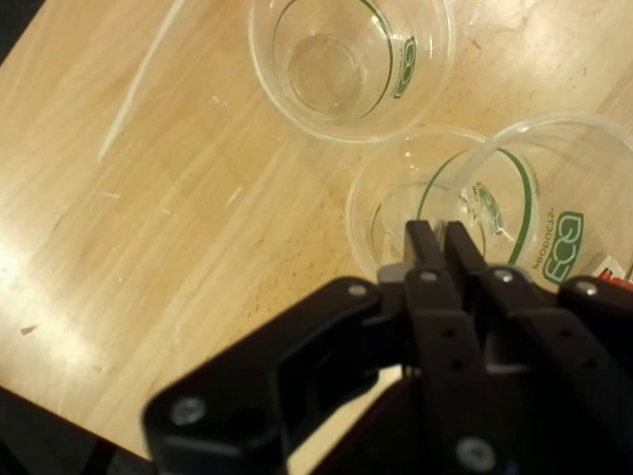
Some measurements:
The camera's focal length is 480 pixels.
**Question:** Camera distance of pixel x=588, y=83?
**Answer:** 13.5 inches

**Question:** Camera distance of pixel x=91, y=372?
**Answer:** 13.5 inches

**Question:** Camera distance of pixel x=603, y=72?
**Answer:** 13.5 inches

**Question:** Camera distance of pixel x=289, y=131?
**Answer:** 12.9 inches

